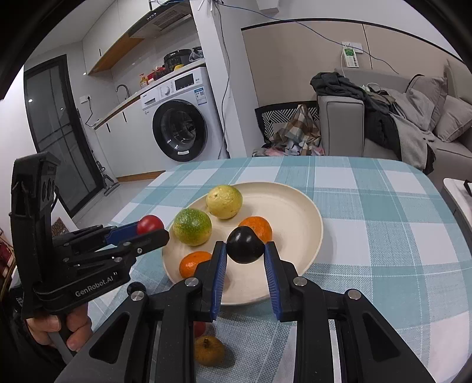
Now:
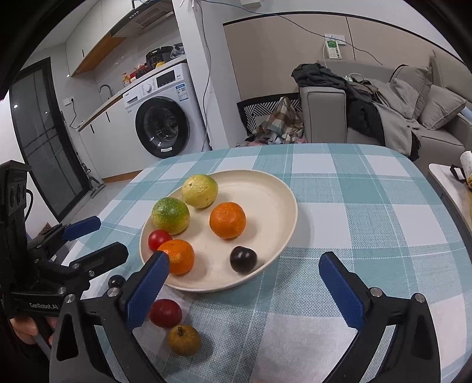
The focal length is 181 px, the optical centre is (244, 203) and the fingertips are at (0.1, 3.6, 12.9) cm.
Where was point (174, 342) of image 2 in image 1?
[199, 353]
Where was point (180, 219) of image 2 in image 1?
[201, 233]
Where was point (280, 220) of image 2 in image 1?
[305, 235]
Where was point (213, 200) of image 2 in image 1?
[237, 211]
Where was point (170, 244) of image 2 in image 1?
[193, 256]
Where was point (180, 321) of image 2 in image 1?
[204, 332]
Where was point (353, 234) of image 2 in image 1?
[372, 252]
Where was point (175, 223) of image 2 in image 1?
[196, 236]
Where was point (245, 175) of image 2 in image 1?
[269, 187]
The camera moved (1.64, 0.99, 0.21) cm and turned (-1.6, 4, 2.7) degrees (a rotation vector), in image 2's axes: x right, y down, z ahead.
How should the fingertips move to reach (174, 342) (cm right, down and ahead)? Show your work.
In image 1: (199, 353)
Lens distortion: too large to triangulate
Depth by eye ≈ 10.0 cm
Right of the camera ≈ -5.3 cm
Down from the camera ≈ 10.5 cm
From the fingertips = (right, down, depth) - fingertips = (-5.3, 10.5, 10.0) - (0.1, 3.6, 12.9) = (-5.4, 6.9, -2.9) cm
Is that point where the fingertips would close? no
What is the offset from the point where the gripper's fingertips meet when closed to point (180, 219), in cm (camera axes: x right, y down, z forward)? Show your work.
In image 1: (201, 233)
Lens distortion: too large to triangulate
Depth by eye ≈ 20.6 cm
Right of the camera ≈ -7.6 cm
Down from the camera ≈ 1.9 cm
From the fingertips = (right, down, depth) - fingertips = (-7.6, 1.9, 20.6) - (0.1, 3.6, 12.9) = (-7.7, -1.7, 7.7) cm
Is that point where the fingertips would close? no
